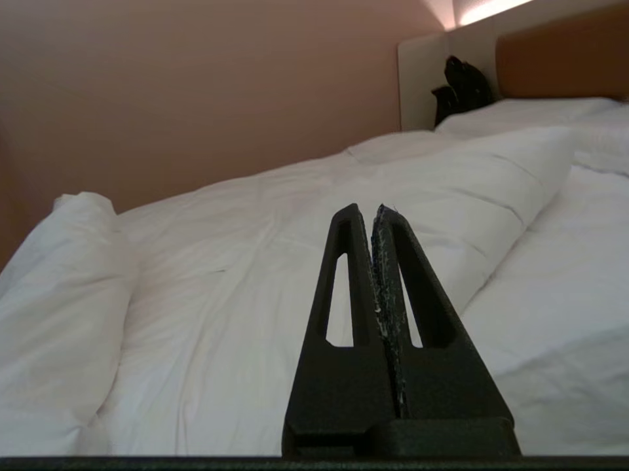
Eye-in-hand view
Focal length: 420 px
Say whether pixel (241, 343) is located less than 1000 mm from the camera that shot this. Yes
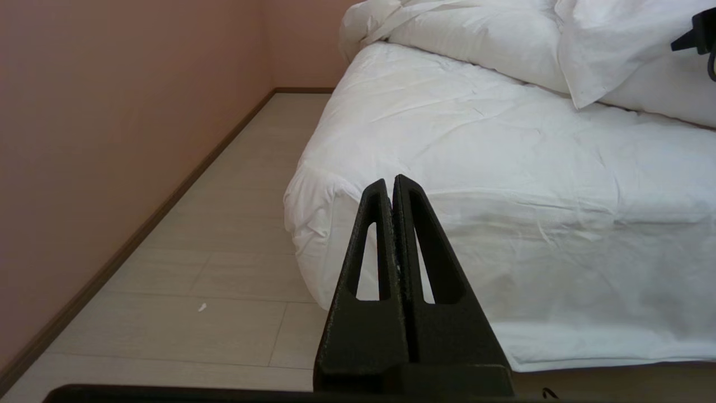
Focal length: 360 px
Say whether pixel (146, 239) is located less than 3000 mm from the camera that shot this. Yes
